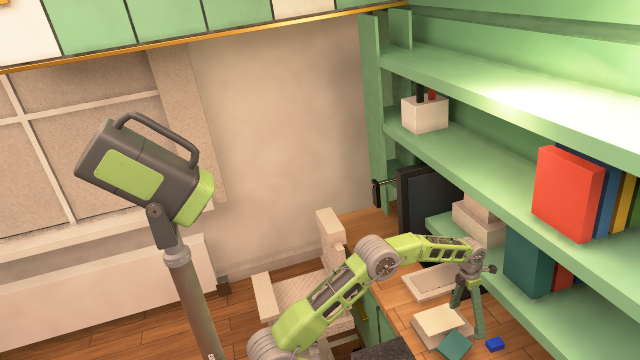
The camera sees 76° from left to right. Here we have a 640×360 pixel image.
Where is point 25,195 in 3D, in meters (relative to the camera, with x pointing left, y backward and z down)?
(1.895, -2.655, 0.100)

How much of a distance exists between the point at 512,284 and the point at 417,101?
2.915ft

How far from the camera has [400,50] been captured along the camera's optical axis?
2045 mm

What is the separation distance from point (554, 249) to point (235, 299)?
253.7cm

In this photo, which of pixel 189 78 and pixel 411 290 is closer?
pixel 411 290

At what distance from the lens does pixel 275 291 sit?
7.859 ft

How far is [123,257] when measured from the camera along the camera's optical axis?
2871 mm

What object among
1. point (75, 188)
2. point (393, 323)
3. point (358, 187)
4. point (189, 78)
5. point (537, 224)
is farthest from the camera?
point (358, 187)

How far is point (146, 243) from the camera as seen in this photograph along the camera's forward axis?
3.09m

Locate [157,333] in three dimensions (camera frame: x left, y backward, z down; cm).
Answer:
(117.6, -298.6, 111.1)

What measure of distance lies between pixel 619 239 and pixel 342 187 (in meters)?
2.33

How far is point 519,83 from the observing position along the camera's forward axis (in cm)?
134.5

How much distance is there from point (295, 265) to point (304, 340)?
232.8 cm

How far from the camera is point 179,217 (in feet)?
2.70

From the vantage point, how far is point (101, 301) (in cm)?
289.5

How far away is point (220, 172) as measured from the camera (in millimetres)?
2838

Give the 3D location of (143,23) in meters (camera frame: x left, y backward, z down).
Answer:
(0.819, -1.915, -0.726)

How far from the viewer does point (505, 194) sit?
1.40m

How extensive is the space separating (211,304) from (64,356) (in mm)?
1041

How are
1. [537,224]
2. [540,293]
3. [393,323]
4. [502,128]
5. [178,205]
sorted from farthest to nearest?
[393,323]
[502,128]
[540,293]
[537,224]
[178,205]

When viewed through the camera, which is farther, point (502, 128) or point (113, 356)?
point (113, 356)

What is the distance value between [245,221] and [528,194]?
228.5 centimetres
